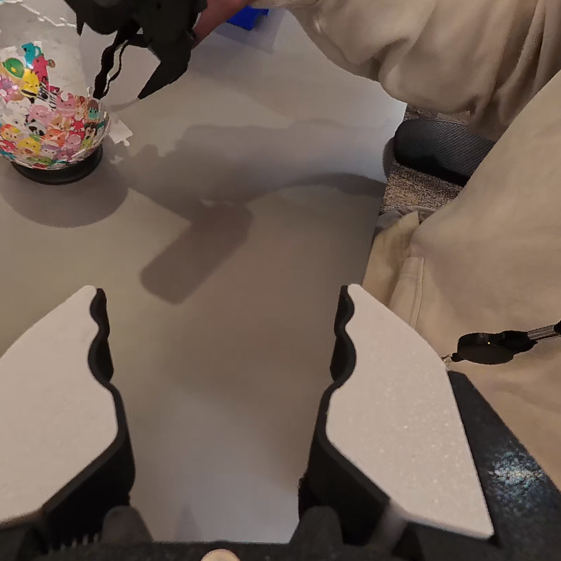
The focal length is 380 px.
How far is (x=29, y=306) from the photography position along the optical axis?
0.298 meters

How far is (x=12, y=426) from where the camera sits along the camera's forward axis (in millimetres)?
64

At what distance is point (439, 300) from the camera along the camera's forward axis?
0.382m

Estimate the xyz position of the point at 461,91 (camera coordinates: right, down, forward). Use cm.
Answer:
(16.5, -17.7, 41.4)

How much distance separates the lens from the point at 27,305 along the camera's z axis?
0.298 meters

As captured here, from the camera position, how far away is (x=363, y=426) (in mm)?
74

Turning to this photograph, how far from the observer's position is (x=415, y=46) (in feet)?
1.238

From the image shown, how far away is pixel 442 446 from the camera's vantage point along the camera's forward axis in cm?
7.3

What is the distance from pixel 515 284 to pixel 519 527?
290mm

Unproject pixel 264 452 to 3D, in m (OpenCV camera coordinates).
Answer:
(-0.017, 0.147, 0.305)

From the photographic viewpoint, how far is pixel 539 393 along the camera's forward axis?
28.7 centimetres

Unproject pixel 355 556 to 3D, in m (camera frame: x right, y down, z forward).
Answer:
(0.009, 0.038, 0.050)

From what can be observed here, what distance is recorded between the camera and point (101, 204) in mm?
363

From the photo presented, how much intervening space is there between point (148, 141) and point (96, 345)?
38.2cm
